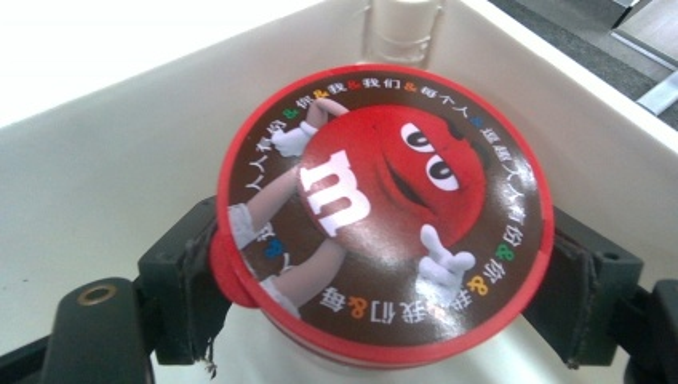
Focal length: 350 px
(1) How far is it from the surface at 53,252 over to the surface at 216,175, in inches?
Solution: 1.9 inches.
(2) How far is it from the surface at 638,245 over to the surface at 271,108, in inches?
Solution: 3.4 inches.
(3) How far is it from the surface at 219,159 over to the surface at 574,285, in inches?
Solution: 3.7 inches.
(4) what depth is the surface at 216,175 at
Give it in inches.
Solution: 4.3 inches.
